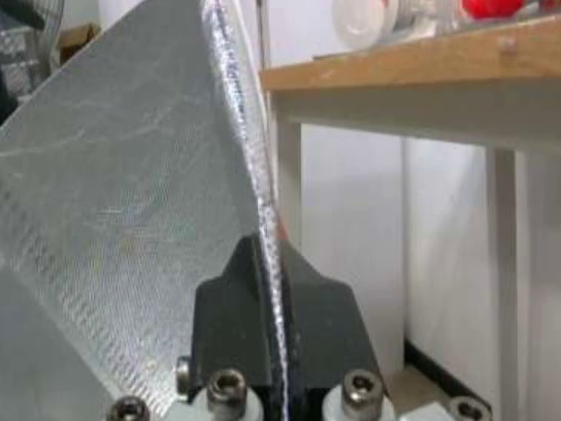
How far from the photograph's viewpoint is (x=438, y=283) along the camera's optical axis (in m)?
1.477

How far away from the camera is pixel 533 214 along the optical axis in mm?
1140

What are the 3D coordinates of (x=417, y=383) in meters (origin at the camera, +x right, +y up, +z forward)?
(0.406, -0.392, 1.538)

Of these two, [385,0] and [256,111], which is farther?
[385,0]

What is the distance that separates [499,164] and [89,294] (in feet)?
3.384

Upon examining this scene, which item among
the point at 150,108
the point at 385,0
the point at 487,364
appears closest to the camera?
the point at 150,108

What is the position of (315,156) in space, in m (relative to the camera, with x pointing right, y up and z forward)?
(0.092, 0.110, 1.418)

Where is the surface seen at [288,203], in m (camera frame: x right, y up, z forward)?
(0.012, 0.008, 0.918)

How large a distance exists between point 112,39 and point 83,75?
15 millimetres

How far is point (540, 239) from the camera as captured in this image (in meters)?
1.131

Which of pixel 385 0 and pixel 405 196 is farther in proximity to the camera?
pixel 405 196

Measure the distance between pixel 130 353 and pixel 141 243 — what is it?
32mm

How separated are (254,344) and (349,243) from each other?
1410mm

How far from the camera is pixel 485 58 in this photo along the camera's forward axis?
0.989ft

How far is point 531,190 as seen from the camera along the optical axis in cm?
113.8

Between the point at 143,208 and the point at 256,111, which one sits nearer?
the point at 256,111

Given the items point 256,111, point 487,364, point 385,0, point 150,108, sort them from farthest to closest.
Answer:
point 487,364, point 385,0, point 150,108, point 256,111

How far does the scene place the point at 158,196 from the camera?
0.181m

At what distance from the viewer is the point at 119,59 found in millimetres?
175

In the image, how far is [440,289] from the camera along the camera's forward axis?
4.829ft

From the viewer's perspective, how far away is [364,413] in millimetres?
92

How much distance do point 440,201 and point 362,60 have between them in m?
1.069
